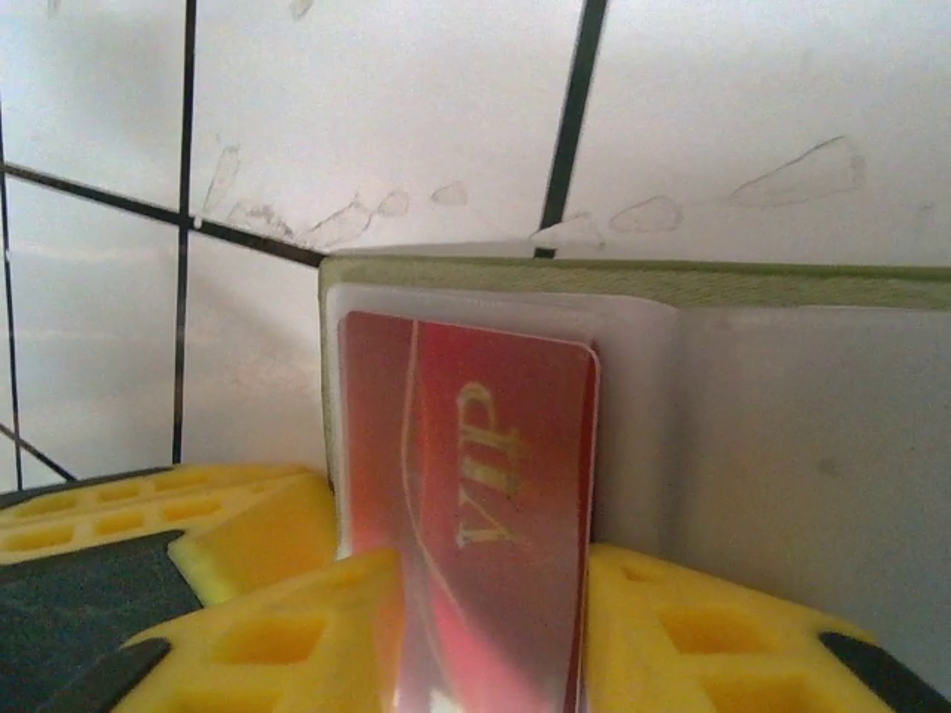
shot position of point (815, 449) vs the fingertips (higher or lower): Higher.
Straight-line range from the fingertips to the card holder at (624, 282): 0.05 m.
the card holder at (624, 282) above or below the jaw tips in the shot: Above.
